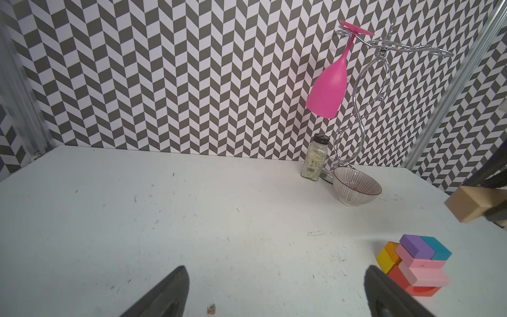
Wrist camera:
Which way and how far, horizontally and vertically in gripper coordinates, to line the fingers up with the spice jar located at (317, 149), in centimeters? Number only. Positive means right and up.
12, -7

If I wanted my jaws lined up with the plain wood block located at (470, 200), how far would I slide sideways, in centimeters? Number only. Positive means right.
22

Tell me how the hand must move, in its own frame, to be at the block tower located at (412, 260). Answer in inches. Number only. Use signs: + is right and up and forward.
8, -5, 4

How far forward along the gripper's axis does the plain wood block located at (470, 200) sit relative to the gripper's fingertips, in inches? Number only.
4

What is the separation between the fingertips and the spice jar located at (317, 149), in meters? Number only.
0.40

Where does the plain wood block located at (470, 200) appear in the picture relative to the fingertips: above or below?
above

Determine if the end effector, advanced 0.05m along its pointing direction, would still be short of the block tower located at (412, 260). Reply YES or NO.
YES

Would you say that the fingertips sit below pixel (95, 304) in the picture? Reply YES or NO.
NO

